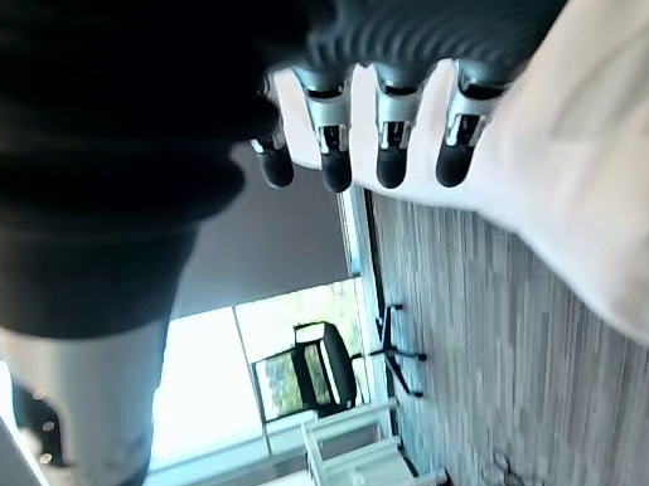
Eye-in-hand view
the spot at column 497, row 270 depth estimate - 1114 mm
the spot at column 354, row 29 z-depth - 71 mm
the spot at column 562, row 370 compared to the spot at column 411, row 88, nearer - the spot at column 411, row 88
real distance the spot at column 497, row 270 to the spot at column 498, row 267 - 8 mm
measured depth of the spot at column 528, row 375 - 1090 mm
